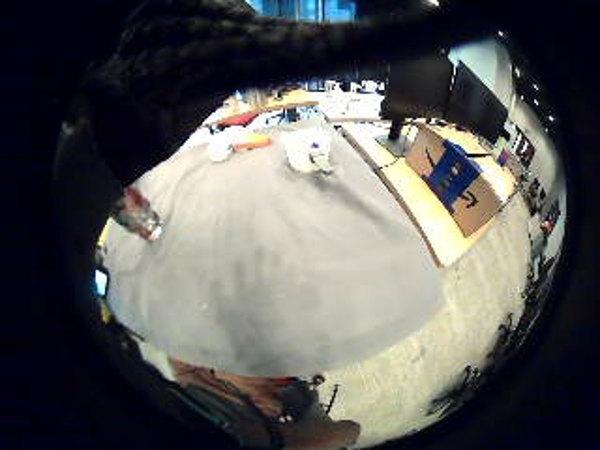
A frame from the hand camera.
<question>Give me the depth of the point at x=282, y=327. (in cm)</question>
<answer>roughly 18.6 centimetres</answer>
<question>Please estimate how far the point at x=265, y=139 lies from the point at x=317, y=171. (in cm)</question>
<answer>roughly 26.5 centimetres</answer>
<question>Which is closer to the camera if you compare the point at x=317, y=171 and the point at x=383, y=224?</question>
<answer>the point at x=383, y=224</answer>
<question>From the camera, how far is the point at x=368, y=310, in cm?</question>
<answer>roughly 20.1 centimetres</answer>
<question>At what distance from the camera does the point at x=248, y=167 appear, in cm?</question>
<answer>roughly 43.2 centimetres</answer>
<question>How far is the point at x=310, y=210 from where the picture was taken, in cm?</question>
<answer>roughly 32.8 centimetres</answer>
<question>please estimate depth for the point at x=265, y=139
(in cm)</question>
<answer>roughly 51.6 centimetres</answer>
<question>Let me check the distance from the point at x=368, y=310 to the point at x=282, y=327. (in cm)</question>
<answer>roughly 14.8 centimetres</answer>
